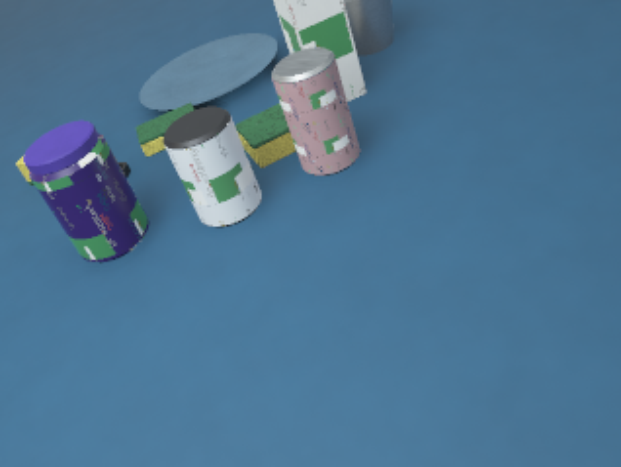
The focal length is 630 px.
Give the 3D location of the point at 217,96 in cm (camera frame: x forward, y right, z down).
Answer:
(89.7, -13.4, -19.7)

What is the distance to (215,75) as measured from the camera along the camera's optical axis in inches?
39.16

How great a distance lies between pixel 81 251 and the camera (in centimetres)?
67.5

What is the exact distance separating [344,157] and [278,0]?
23.5cm

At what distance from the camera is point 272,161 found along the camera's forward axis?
29.22 inches

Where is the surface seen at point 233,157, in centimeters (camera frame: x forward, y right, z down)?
(63.1, -7.8, -7.7)

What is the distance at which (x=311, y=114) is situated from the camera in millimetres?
640

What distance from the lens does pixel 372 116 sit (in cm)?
76.3

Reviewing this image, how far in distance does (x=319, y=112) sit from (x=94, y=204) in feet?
0.82

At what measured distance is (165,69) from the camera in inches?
41.49

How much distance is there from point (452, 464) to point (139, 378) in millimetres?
268

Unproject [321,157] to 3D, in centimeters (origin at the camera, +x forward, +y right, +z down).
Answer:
(67.3, 1.0, -8.1)

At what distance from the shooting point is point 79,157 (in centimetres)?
60.9

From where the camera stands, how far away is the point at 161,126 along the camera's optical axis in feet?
2.81

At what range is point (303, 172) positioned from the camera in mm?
710
